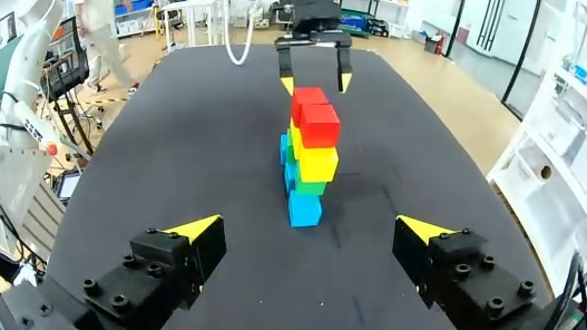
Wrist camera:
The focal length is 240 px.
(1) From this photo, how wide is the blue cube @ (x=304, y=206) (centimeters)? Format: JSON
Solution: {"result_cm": 3.4}
